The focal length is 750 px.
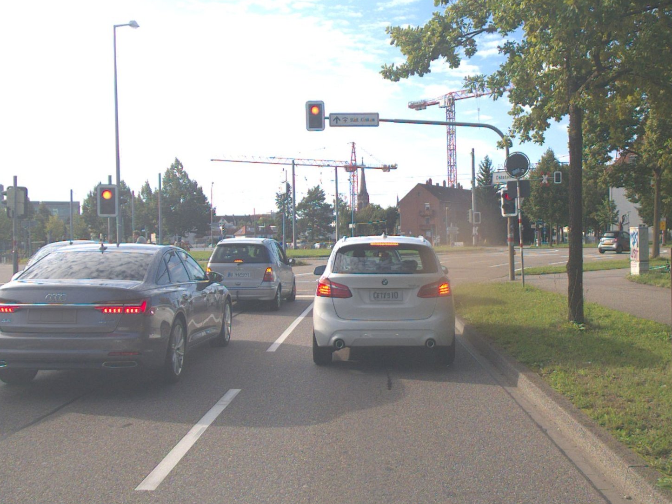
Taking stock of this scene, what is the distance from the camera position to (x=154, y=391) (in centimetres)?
752

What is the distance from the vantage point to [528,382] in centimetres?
758

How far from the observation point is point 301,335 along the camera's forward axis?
12.5 m

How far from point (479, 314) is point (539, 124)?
134 inches

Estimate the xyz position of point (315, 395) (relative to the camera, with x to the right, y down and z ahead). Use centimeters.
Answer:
(-21, 139, 766)

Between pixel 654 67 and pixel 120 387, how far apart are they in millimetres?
8433

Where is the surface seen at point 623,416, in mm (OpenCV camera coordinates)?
(2176, 1187, 5573)

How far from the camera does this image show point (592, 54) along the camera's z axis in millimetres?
9958

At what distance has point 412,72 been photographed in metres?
12.4

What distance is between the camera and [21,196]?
24.9 m

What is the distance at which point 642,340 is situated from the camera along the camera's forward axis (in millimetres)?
9691

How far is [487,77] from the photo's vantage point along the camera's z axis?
1039 cm

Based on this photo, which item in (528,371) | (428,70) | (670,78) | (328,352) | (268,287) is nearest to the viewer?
(528,371)

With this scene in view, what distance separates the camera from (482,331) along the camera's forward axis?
1142cm

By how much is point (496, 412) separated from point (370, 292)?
8.74 ft

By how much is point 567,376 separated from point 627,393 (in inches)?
37.8

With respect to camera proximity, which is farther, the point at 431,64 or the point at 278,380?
the point at 431,64

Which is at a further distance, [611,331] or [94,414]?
[611,331]

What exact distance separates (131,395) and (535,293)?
12148 millimetres

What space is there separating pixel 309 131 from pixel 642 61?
17346mm

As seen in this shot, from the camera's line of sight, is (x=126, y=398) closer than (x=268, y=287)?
Yes

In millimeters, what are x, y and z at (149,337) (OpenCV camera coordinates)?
(-1792, 782, 7376)

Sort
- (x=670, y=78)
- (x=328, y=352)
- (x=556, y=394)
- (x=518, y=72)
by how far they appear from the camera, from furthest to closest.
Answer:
(x=670, y=78) → (x=518, y=72) → (x=328, y=352) → (x=556, y=394)
